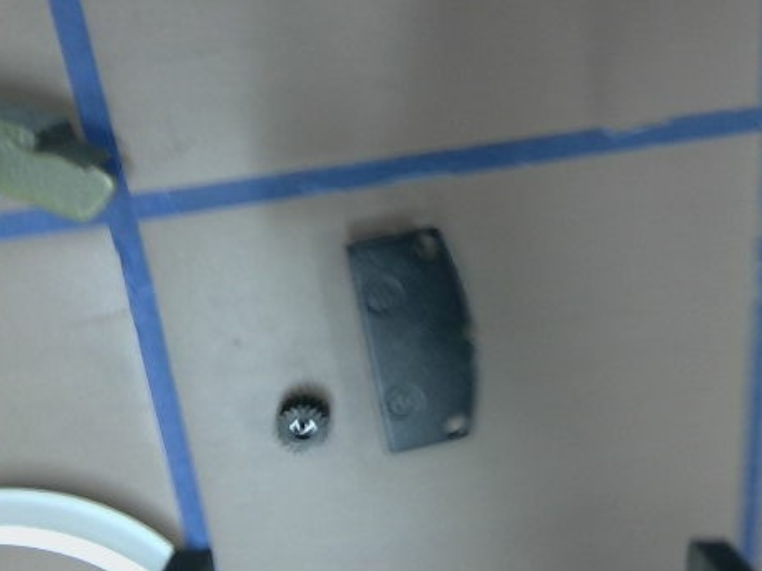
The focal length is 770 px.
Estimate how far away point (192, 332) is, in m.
0.293
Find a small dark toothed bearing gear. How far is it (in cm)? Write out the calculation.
Pixel: (305, 412)
Opposite edges: (302, 392), (302, 448)
Apparent span = 448 - 392 = 56 px
True span: about 2.2 cm
Depth = focal length * true span / apparent span = 770 * 2.2 / 56 = 30.3 cm
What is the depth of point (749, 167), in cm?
28.7
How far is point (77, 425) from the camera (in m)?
0.303
